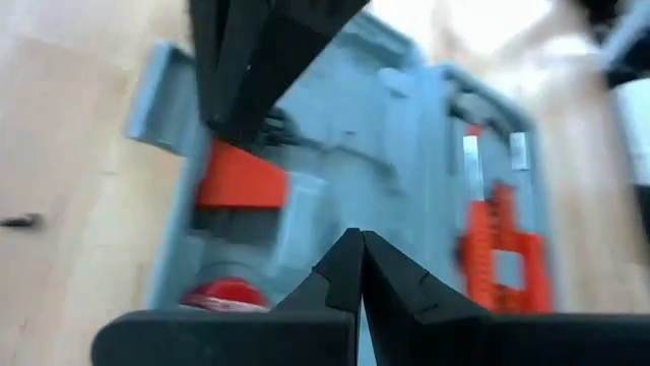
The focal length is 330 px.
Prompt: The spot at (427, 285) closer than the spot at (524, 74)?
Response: yep

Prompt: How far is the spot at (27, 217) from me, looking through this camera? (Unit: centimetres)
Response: 11.0 centimetres

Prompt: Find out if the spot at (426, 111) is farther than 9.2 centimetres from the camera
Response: yep

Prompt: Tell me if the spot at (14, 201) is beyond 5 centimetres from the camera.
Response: yep

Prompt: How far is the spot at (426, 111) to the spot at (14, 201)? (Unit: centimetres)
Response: 21.6 centimetres

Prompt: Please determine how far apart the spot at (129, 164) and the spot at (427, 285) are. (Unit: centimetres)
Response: 12.1 centimetres

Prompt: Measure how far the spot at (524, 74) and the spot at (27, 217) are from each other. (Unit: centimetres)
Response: 40.1 centimetres

